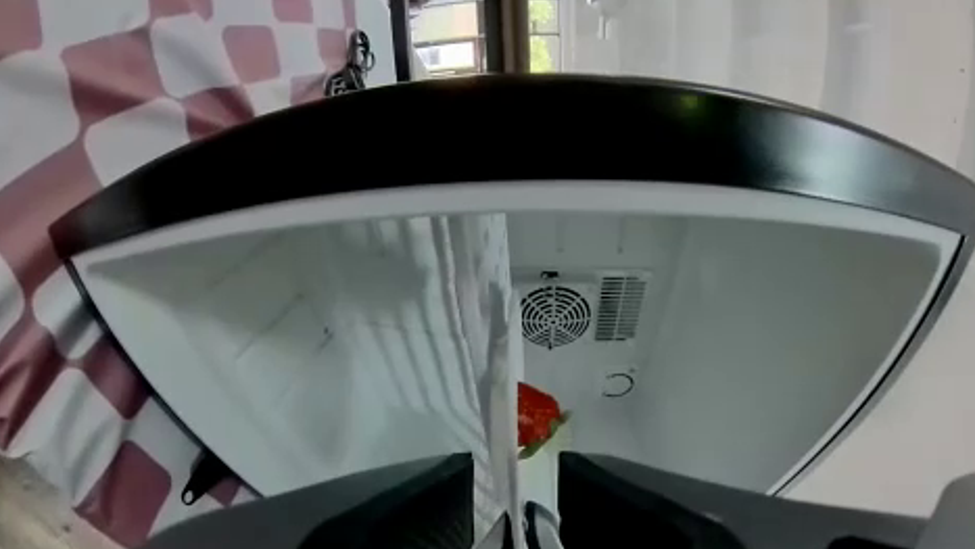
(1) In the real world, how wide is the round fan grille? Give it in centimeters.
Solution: 7.2 cm
